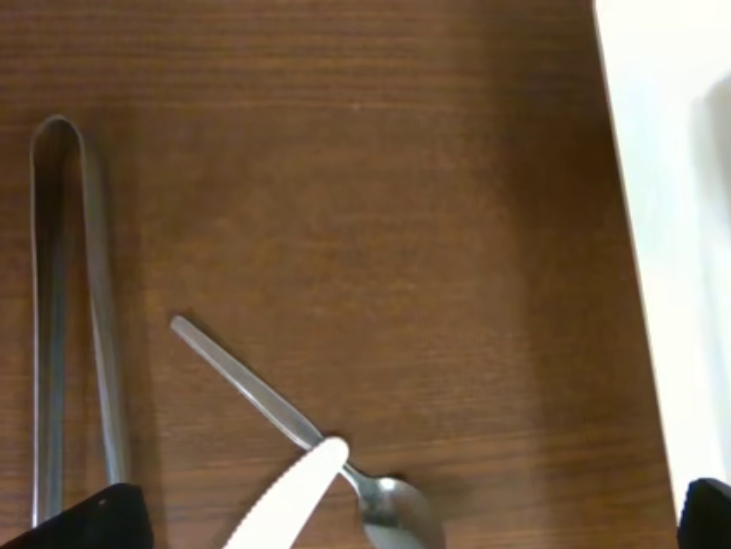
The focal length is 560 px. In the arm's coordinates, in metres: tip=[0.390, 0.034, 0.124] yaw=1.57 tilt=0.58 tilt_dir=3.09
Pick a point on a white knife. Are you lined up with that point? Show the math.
White knife: pixel (265, 537)
Going straight down, the gripper lands at: (403, 436)
Gap right in the image ≈ -0.053 m
Gap up in the image ≈ -0.039 m
Image right, in the arm's axes = (cos(yaw), sin(yaw)) = (cos(1.57), sin(1.57)) = (0.001, 1.000)
Image up, in the arm's axes = (-sin(yaw), cos(yaw)) = (-1.000, 0.001)
Move = gap right × image right + gap up × image up = -0.053 × (0.001, 1.000) + (-0.039) × (-1.000, 0.001) = (0.039, -0.053) m
New position = tip + move = (0.390, 0.034) + (0.039, -0.053) = (0.429, -0.019) m
Distance to move = √(0.039² + (-0.053)²) = 0.066 m
Lined up (within 0.02 m)? 0.066 ≥ 0.02, so no
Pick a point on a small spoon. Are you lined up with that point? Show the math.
Small spoon: pixel (304, 432)
Going straight down, the gripper lands at: (403, 436)
Gap right in the image ≈ -0.040 m
Gap up in the image ≈ 0.001 m
Image right, in the arm's axes = (cos(yaw), sin(yaw)) = (cos(1.57), sin(1.57)) = (0.001, 1.000)
Image up, in the arm's axes = (-sin(yaw), cos(yaw)) = (-1.000, 0.001)
Move = gap right × image right + gap up × image up = -0.040 × (0.001, 1.000) + 0.001 × (-1.000, 0.001) = (-0.001, -0.040) m
New position = tip + move = (0.390, 0.034) + (-0.001, -0.040) = (0.389, -0.006) m
Distance to move = √((-0.001)² + (-0.040)²) = 0.040 m
Lined up (within 0.02 m)? 0.040 ≥ 0.02, so no
